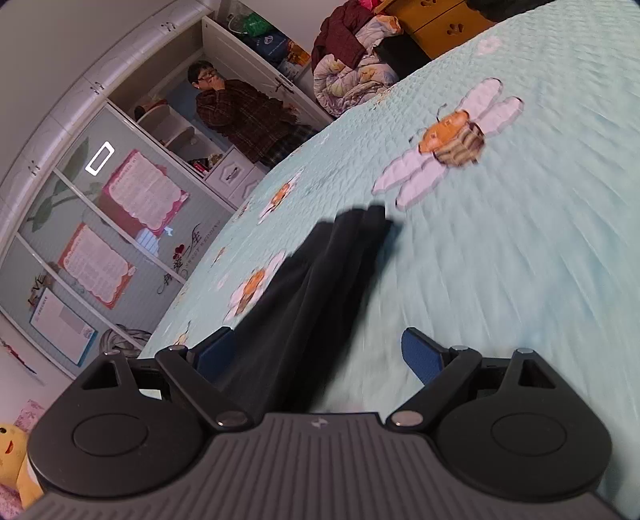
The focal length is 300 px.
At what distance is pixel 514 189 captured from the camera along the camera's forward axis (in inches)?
5.69

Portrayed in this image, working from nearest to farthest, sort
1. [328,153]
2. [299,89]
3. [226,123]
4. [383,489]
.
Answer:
[383,489] < [328,153] < [226,123] < [299,89]

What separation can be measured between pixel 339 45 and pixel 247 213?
34.67 inches

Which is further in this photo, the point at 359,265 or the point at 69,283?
the point at 69,283

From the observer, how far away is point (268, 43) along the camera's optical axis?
2.026 metres

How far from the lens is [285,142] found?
1884mm

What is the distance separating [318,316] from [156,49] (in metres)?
2.798

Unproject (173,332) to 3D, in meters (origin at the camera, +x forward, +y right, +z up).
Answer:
(0.781, -0.439, -0.209)

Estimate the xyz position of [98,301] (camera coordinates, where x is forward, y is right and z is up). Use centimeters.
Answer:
(185.0, -177.2, -31.5)

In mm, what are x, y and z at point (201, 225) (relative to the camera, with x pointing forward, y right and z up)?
(2162, -938, 278)

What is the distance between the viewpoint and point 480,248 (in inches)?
5.64

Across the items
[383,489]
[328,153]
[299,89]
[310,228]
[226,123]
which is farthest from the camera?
[299,89]

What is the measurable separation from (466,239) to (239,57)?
281.9 cm

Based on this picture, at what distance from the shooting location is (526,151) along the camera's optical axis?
0.491 ft

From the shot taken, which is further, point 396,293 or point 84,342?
point 84,342

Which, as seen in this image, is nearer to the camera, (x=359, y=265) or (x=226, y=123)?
(x=359, y=265)

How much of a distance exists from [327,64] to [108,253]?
6.602ft

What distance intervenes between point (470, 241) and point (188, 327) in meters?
0.665

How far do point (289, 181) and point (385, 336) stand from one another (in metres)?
0.685

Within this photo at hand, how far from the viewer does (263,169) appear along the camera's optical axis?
229.8 cm

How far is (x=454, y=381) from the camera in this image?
6.9cm

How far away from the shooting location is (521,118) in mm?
170

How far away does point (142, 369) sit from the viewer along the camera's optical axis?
0.245 ft
